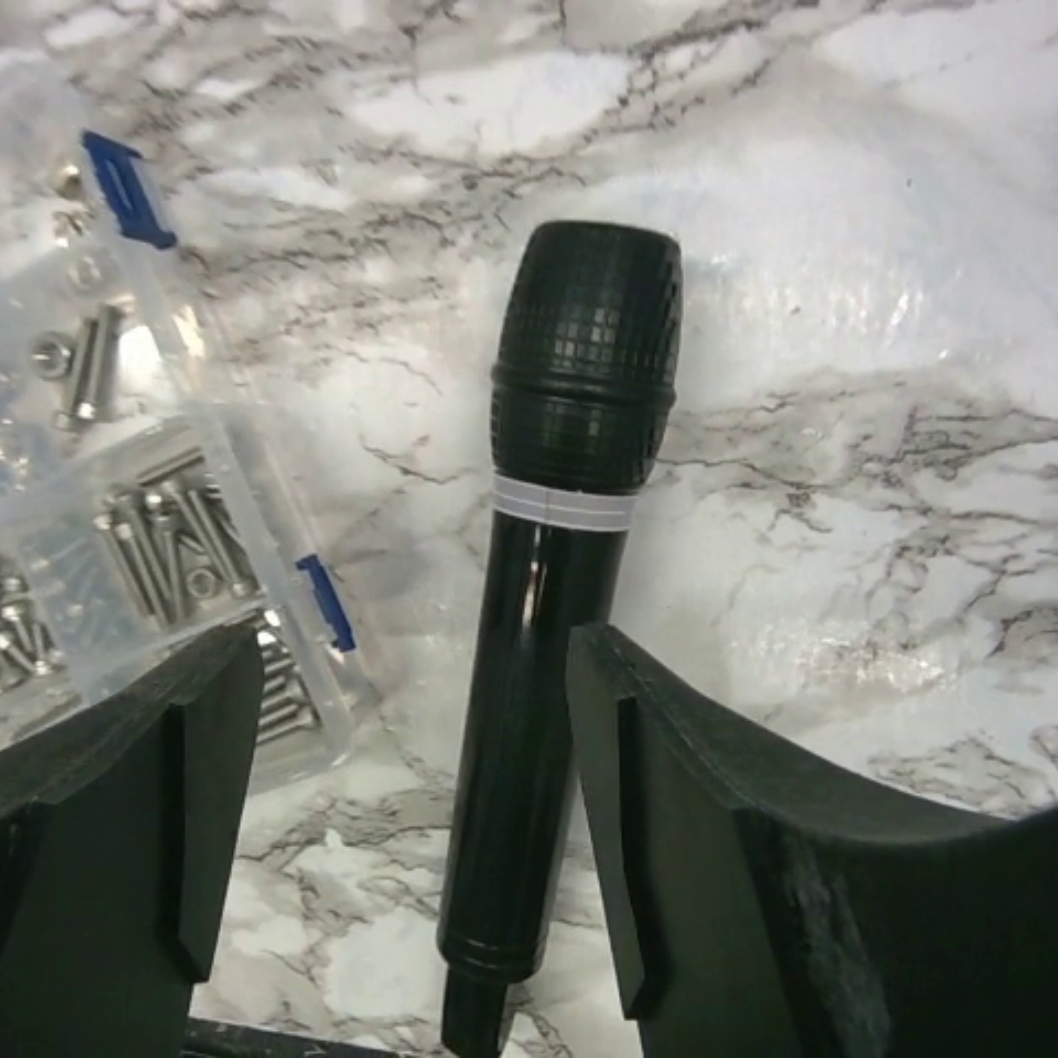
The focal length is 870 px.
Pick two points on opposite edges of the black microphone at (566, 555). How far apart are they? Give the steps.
Physical span ≈ 20.1 cm
Edges: (526, 976), (598, 224)
Span in pixels = √((598 − 526)² + (976 − 224)²) = 755 px
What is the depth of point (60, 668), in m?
0.275
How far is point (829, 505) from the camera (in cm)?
23.0
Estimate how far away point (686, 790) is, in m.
0.081
